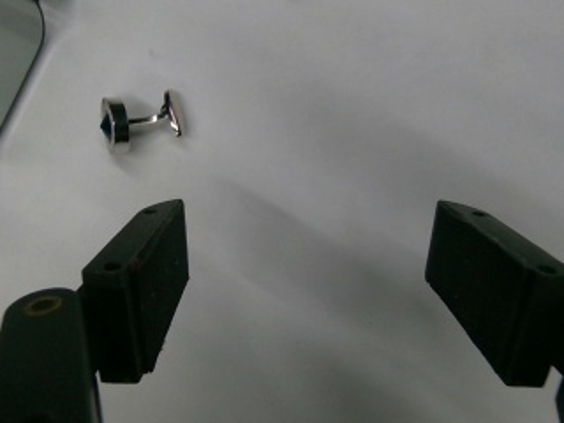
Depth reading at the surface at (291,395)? 5 inches
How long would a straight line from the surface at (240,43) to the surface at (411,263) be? 4 inches
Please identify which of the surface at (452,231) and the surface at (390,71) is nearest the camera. the surface at (452,231)
